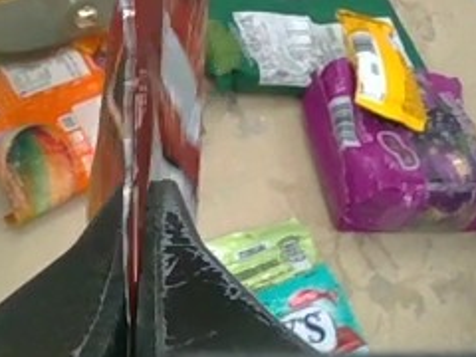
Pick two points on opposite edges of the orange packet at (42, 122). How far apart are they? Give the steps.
True size ≈ 11.1 cm
Edge pixels: (26, 61), (64, 201)
Size in the image = √((64 - 26)² + (201 - 61)²) = 145 px
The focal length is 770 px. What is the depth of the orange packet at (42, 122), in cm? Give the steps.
Distance from the camera = focal length × true size / size in the image = 770 × 11.1 / 145 = 58.9 cm
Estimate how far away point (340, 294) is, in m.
0.56
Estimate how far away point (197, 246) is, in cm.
10.5
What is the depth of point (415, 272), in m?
0.61
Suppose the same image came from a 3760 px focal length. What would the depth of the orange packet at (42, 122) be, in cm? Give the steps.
Distance from the camera = focal length × true size / size in the image = 3760 × 11.1 / 145 = 287.8 cm
